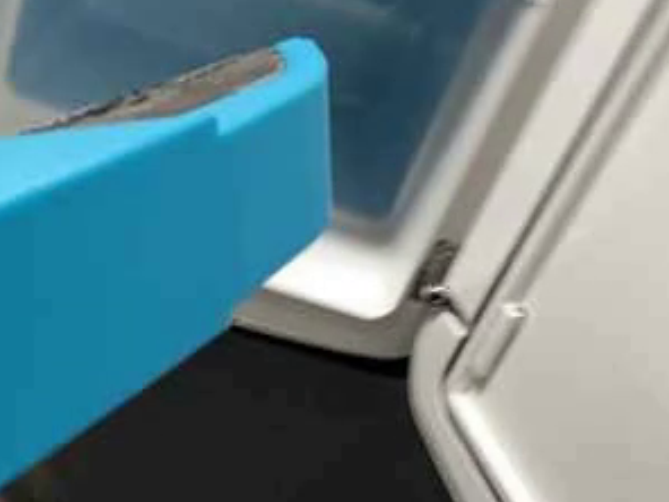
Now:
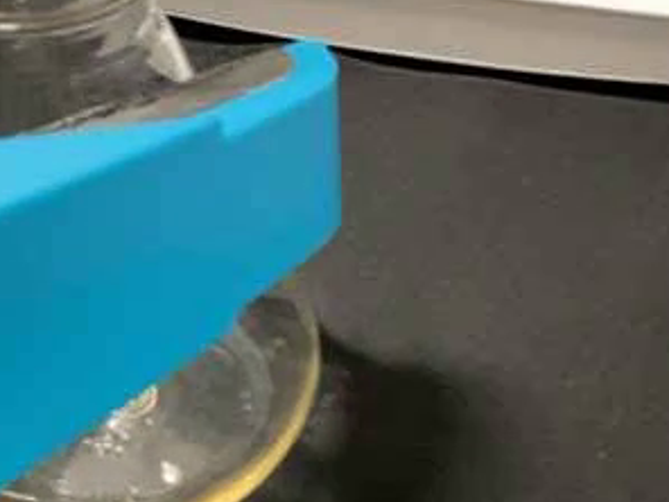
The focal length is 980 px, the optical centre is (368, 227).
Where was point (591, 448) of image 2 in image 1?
out of view
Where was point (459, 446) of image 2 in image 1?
out of view
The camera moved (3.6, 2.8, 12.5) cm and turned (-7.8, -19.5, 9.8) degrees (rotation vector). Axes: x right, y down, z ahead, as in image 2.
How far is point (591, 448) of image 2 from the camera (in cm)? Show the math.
Same point in image 1: out of view, so can't triangulate
Depth by eye ≈ 21.3 cm
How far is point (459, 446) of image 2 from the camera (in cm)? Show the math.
Same point in image 1: out of view, so can't triangulate
Depth by eye ≈ 21.3 cm
